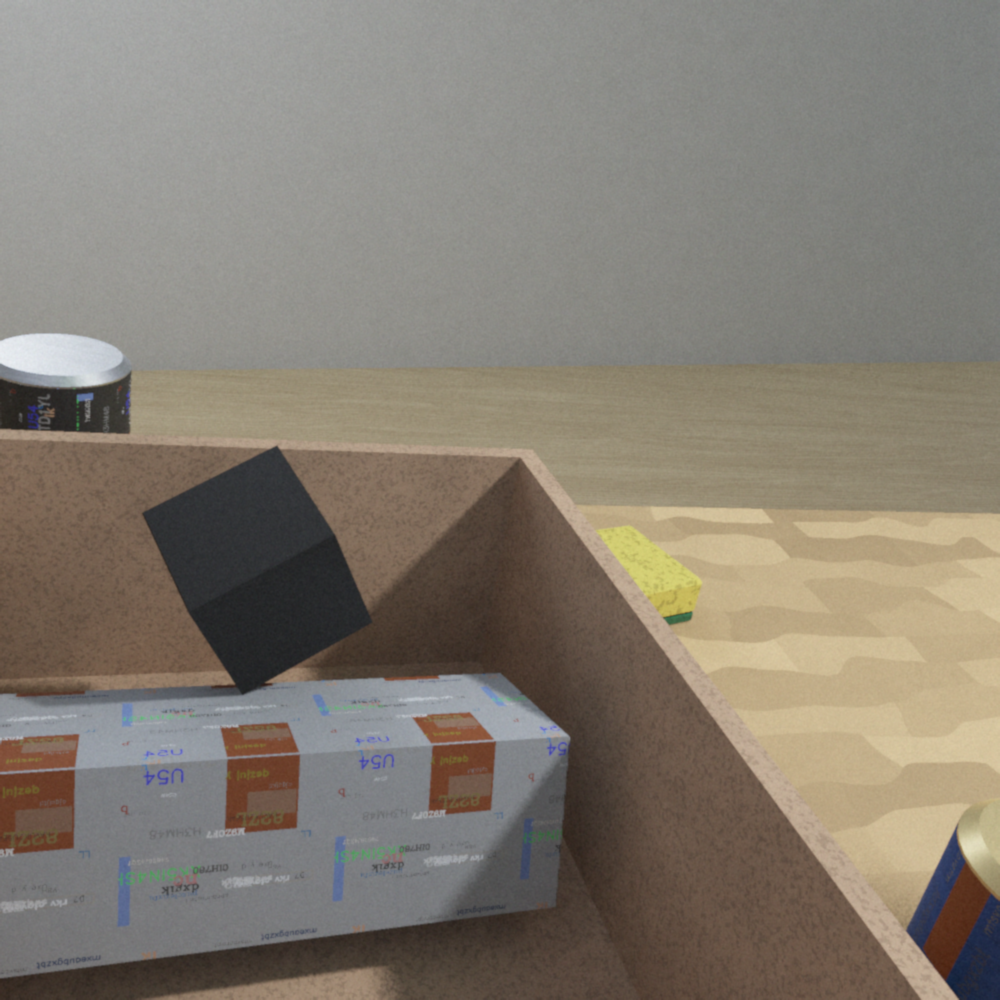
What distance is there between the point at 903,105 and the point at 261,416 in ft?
8.119

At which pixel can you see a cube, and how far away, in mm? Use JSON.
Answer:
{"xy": [258, 569], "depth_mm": 339}

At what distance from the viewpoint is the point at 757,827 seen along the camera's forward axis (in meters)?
0.295

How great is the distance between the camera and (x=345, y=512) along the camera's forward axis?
1.525ft

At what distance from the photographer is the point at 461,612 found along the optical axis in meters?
0.511

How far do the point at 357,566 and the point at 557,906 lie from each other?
0.582 ft

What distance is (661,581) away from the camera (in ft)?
1.929

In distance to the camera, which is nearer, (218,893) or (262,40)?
(218,893)

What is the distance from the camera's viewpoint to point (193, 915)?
0.317 metres

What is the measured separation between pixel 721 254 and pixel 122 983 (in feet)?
10.884

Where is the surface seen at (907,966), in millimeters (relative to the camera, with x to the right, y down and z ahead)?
(97, 111, 241)

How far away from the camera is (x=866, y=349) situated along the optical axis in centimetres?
396.5

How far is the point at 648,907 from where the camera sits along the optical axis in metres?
0.355

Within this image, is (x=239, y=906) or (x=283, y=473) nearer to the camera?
(x=239, y=906)

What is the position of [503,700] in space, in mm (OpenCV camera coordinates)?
(1, 76, 385)

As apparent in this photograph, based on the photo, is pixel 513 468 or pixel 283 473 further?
pixel 513 468

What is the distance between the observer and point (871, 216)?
3.644m

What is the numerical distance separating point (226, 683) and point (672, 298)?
306.8 cm
